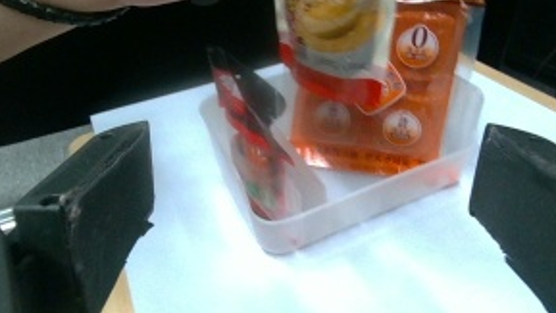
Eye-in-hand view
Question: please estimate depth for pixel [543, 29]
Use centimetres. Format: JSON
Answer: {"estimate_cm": 140.5}

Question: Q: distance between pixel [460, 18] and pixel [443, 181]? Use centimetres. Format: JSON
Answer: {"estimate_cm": 14.9}

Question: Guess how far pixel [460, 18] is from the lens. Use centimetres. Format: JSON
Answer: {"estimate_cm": 36.1}

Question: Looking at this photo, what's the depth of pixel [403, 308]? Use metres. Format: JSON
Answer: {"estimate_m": 0.319}

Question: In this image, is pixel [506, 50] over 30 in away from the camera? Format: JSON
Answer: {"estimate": true}

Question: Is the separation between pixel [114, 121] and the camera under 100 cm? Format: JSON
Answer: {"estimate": true}

